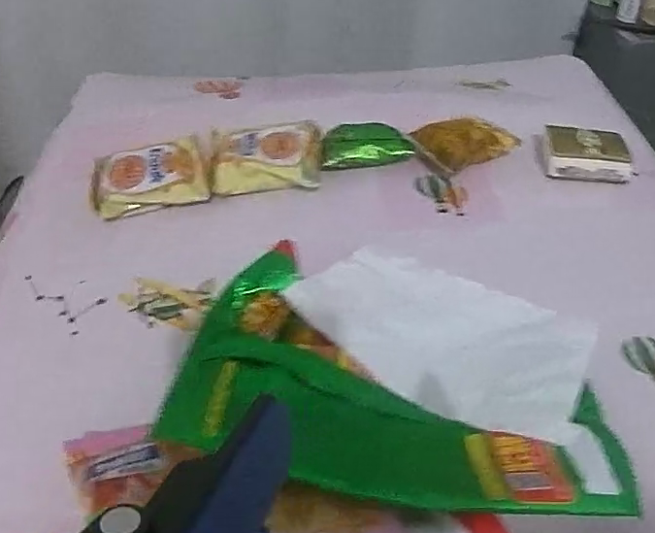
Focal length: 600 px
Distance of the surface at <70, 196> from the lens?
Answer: It's about 47 cm away.
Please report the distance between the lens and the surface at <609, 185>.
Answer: 45 cm or so.
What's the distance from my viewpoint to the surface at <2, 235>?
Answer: Approximately 44 cm.
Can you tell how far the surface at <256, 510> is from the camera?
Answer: Its depth is about 10 cm.
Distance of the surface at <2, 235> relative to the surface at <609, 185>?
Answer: Roughly 51 cm in a straight line.
